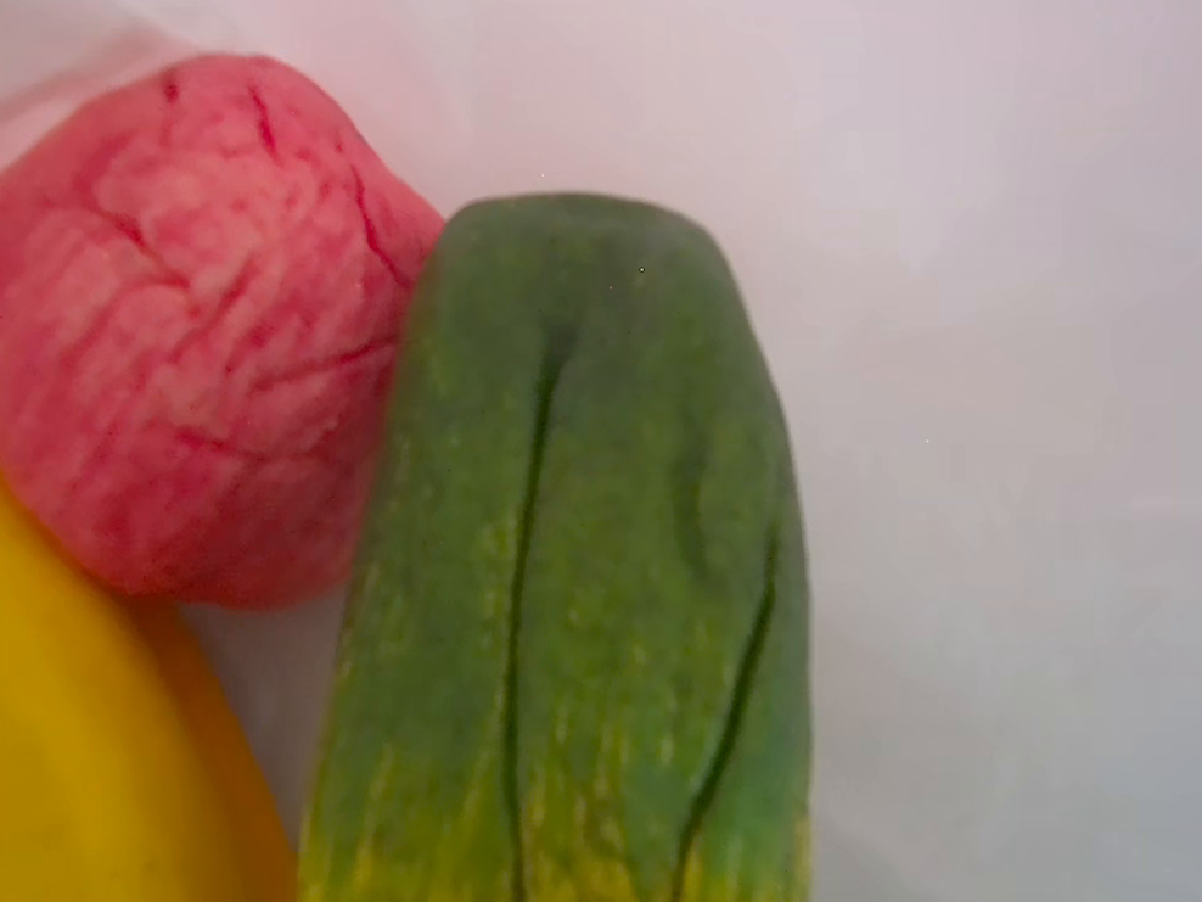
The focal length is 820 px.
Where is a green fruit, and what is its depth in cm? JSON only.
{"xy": [552, 870], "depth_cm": 6.2}
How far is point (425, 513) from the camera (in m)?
0.072
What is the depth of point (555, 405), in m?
0.075
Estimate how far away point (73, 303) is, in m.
0.096
